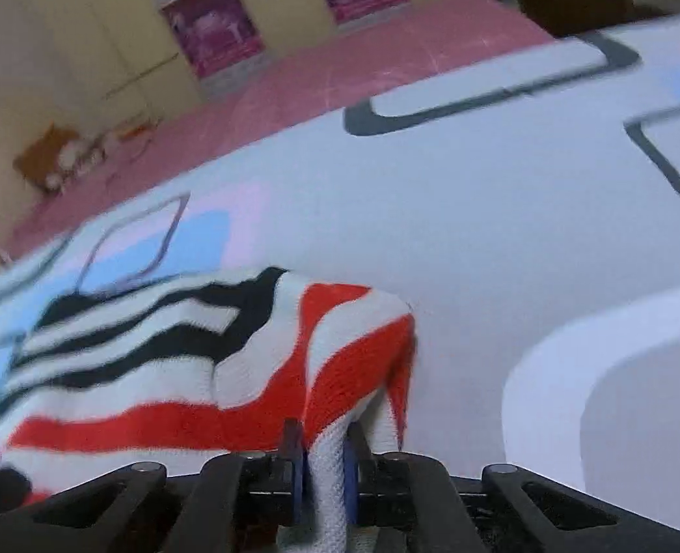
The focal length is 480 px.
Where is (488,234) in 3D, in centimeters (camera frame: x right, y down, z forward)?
(7.1, -2.1, 22.7)

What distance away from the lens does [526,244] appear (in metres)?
0.212

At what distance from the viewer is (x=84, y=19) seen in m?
2.024

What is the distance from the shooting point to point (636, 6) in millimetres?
2402

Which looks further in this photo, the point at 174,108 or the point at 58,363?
the point at 174,108

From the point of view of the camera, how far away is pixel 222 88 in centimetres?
235.8

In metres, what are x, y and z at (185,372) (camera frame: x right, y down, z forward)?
(-0.052, 0.032, 0.157)

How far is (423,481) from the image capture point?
0.271 ft

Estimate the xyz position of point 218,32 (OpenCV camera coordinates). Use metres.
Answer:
(-0.591, -1.235, 2.178)

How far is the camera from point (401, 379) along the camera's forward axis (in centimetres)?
16.8

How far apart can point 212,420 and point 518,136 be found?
244 mm

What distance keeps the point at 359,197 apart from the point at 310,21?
7.364 ft

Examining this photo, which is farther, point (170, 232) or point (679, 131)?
point (170, 232)

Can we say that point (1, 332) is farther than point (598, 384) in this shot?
Yes

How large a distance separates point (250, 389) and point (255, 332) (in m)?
0.025

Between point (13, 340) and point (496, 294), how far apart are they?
0.390m

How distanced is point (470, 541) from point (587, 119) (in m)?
0.286

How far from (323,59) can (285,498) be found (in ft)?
5.437

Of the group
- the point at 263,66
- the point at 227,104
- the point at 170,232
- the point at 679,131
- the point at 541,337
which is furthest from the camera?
the point at 263,66

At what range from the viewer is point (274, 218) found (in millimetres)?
316

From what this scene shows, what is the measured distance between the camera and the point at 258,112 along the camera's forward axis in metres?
1.352

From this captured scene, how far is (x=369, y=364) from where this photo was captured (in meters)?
0.150

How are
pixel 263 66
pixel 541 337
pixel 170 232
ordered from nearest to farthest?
pixel 541 337, pixel 170 232, pixel 263 66
